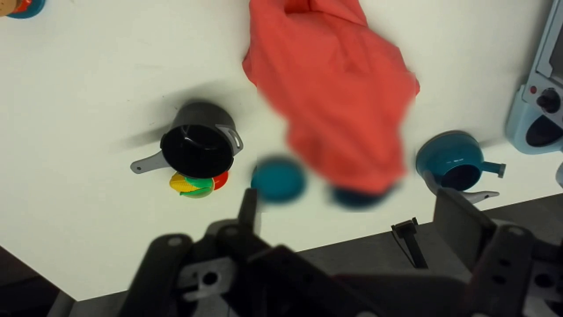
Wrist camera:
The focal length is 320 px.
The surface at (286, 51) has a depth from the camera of 17.7 inches.
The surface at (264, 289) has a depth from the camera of 3.7 inches.
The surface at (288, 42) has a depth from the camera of 17.4 inches.
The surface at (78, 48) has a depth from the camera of 19.2 inches.
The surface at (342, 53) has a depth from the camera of 17.2 inches.
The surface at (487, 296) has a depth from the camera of 3.0 inches.
